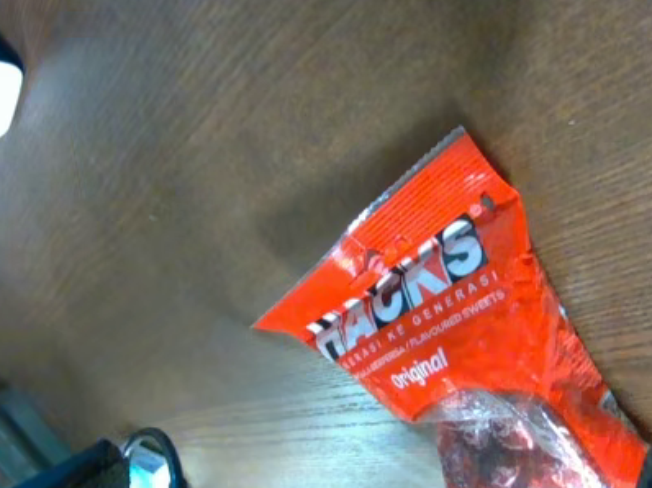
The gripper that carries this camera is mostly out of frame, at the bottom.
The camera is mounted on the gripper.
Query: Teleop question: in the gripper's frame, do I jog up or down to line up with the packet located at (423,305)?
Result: You'd move down.
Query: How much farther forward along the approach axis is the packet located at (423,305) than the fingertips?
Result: I'd say 10.8 cm.
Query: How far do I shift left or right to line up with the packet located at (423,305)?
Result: Looks like 1.6 cm right.
